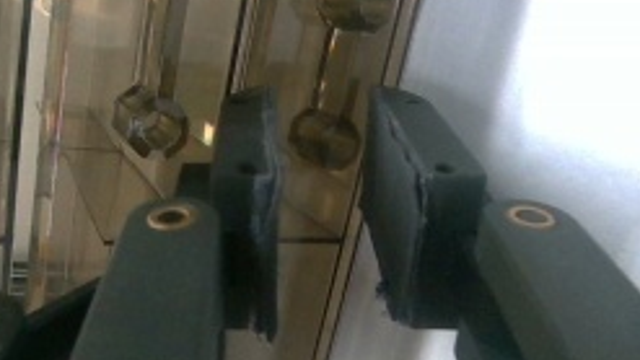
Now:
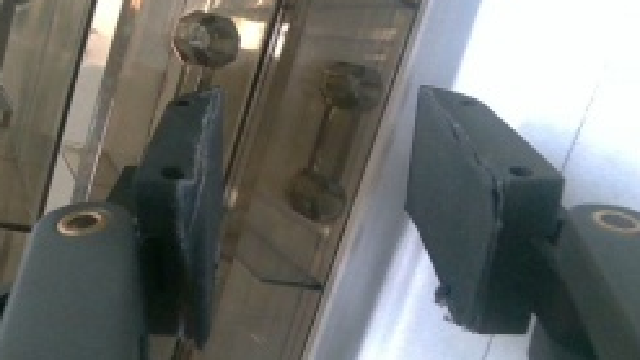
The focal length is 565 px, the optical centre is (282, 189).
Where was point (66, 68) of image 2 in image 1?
[11, 18]
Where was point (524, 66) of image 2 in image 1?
out of view
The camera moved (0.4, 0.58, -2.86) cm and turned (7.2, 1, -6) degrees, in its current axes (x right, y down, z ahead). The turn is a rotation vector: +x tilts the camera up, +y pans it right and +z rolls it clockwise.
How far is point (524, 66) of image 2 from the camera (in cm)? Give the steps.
Same point in image 1: out of view, so can't triangulate
Depth by eye ≈ 10.6 cm
